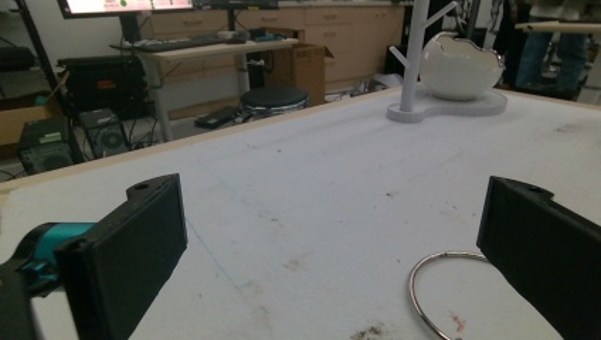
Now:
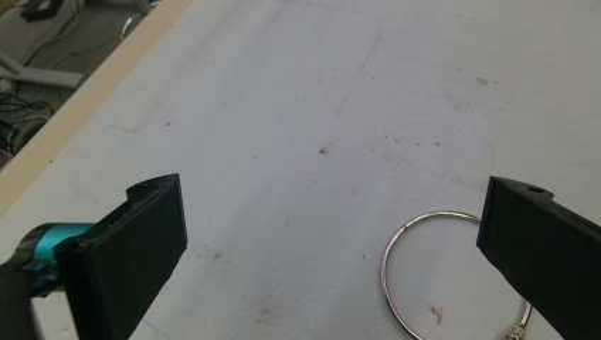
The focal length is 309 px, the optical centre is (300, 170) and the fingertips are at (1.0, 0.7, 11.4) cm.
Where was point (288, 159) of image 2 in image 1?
[359, 190]
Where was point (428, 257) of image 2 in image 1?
[461, 280]
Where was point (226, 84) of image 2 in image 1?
[331, 145]
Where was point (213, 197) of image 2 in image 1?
[289, 192]
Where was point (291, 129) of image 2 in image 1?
[368, 178]
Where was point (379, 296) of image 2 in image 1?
[404, 290]
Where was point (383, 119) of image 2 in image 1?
[447, 193]
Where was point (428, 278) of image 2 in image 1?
[457, 295]
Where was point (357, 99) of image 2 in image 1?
[429, 178]
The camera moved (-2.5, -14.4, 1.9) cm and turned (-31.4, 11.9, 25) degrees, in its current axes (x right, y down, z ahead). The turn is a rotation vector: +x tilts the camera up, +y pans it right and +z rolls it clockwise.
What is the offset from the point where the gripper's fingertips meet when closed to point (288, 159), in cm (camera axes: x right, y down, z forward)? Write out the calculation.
In image 1: (359, 190)
Lens distortion: small
Corrected for the turn = (359, 190) rotated by (31.4, -11.9, -25) degrees = (261, -2)
Disparity in y = -2 − 159 = -161 px
Pixels from centre = -2 − 170 = -172 px
Depth = (focal length × move down − pixels from centre × move ahead) ÷ disparity = (309 × (-14.4) − (-172) × 1.9) ÷ (-161) = (-4449.6 − (-326.8)) ÷ (-161) = -4122.8 ÷ (-161) = 25.6 cm
Right of the camera = (x − centre x) × depth ÷ focal length = (288 − 300) × 25.6 ÷ 309 = -1.0 cm
Down from the camera = (y − centre y) × depth ÷ focal length = (159 − 170) × 25.6 ÷ 309 = -0.9 cm
From the fingertips = (right, down, depth) − fingertips = (-1.0, -0.9, 25.6) − (1.0, 0.7, 11.4) = (-2.0, -1.6, 14.2) cm
If I closed now, would that point be between the fingertips? no
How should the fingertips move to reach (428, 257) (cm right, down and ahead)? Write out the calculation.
In image 1: (461, 280)
Lens distortion: small
Corrected for the turn = (461, 280) rotated by (31.4, -11.9, -25) degrees = (381, 48)
Disparity in y = 48 − 257 = -209 px
Pixels from centre = 48 − 170 = -122 px
Depth = (focal length × move down − pixels from centre × move ahead) ÷ disparity = (309 × (-14.4) − (-122) × 1.9) ÷ (-209) = (-4449.6 − (-231.8)) ÷ (-209) = -4217.8 ÷ (-209) = 20.2 cm
Right of the camera = (x − centre x) × depth ÷ focal length = (428 − 300) × 20.2 ÷ 309 = 8.4 cm
Down from the camera = (y − centre y) × depth ÷ focal length = (257 − 170) × 20.2 ÷ 309 = 5.7 cm
From the fingertips = (right, down, depth) − fingertips = (8.4, 5.7, 20.2) − (1.0, 0.7, 11.4) = (7.4, 5.0, 8.8) cm
If I closed now, would that point be between the fingertips? no
